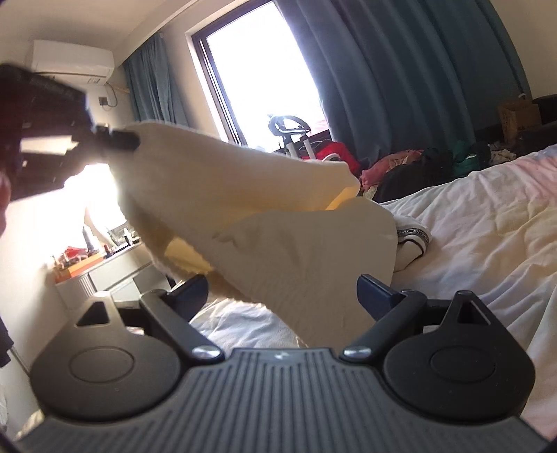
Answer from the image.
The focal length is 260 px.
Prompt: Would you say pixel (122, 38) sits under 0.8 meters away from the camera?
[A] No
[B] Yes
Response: [A]

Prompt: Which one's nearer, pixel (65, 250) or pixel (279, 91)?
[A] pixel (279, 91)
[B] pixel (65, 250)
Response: [B]

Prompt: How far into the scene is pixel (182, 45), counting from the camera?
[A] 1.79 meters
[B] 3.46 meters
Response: [A]

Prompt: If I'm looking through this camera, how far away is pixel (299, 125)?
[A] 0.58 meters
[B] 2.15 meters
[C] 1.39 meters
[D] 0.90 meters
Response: [C]

